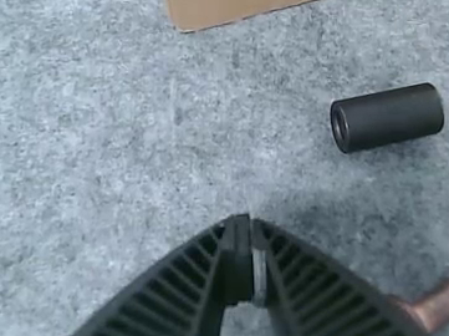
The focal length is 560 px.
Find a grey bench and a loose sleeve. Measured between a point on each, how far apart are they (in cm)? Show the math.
Grey bench: at (39, 85), depth ~ 19.9 cm
Loose sleeve: at (388, 118), depth ~ 18.2 cm
Offset across the image ~ 12.1 cm
Depth offset = 19.9 - 18.2 = 1.7 cm
Total distance = sqrt(offset across the image**2 + depth offset**2) = sqrt(12.1**2 + 1.7**2) = 12.2 cm
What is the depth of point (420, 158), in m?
0.193
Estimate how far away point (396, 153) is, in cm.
19.4
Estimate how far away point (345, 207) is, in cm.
18.4
